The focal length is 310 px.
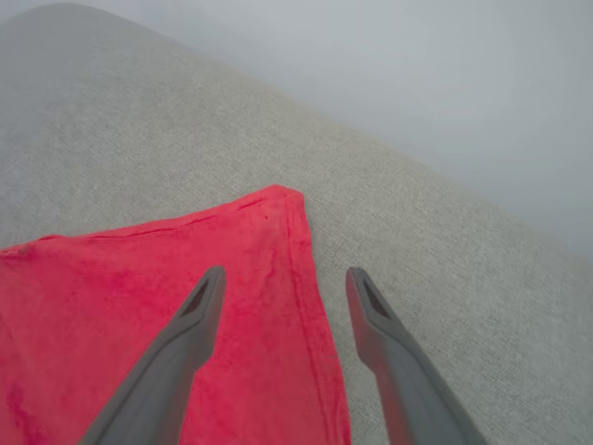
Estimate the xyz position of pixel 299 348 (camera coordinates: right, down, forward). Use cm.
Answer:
(0.2, 8.0, 19.0)

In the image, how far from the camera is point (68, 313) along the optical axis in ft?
0.62

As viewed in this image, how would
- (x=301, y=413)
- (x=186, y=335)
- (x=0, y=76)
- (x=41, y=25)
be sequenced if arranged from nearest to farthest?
(x=186, y=335) < (x=301, y=413) < (x=0, y=76) < (x=41, y=25)

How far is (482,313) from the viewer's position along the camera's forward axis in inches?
8.36

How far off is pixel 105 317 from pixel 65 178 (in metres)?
0.14

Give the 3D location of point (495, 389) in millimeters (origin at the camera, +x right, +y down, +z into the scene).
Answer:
(124, 105, 185)

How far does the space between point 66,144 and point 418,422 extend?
0.34 m

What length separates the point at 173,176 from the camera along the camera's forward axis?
10.27 inches

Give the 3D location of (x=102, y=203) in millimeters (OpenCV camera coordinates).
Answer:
(-160, -16, 244)

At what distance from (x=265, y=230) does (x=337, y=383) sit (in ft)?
0.38

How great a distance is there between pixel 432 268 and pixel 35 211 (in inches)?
12.64

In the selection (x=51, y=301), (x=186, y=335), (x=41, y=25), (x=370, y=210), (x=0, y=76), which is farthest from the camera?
(x=41, y=25)

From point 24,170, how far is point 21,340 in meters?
0.16

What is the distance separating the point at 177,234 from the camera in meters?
0.23

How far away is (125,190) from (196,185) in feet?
0.19

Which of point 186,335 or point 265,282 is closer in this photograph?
point 186,335

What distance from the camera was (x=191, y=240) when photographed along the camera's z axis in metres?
0.23

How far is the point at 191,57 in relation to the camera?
0.38 m

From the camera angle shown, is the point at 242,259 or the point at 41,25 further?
the point at 41,25

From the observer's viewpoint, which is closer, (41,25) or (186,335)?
(186,335)

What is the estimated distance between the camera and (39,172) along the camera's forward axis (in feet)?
0.86

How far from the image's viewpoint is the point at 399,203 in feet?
0.86

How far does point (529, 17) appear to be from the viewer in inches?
11.80
